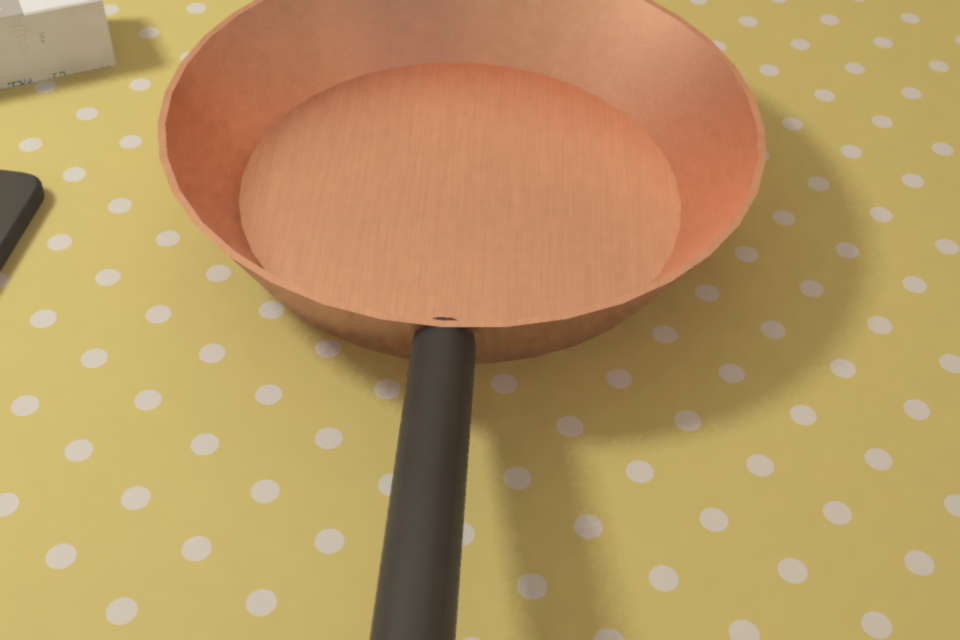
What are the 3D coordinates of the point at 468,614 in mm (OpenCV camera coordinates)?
(-4, 92, 385)

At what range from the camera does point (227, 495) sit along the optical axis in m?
0.41

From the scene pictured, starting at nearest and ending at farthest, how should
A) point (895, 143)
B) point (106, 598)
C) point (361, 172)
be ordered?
point (106, 598) → point (361, 172) → point (895, 143)

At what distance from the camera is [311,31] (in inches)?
22.00

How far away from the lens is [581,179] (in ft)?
1.74

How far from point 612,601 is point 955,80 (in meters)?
0.35

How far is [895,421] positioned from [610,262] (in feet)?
0.41

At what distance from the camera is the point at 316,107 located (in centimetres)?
55.7

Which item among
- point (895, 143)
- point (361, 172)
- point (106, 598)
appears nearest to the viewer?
point (106, 598)

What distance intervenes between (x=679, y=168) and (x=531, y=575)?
212 millimetres

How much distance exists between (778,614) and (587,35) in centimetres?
29.1

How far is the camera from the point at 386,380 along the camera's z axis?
45.1cm

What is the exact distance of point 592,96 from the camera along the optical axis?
0.57m

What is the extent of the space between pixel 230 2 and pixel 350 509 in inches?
12.52

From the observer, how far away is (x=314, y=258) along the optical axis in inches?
19.24

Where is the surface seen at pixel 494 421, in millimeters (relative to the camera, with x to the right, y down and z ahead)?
(5, 36, 440)

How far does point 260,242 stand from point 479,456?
0.442ft

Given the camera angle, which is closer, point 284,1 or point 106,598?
point 106,598

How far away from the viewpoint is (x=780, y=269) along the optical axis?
500mm

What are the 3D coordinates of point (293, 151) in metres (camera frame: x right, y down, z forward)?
(-0.081, -0.073, 0.535)

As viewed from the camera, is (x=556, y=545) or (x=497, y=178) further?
(x=497, y=178)

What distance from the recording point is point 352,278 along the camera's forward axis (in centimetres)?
48.2
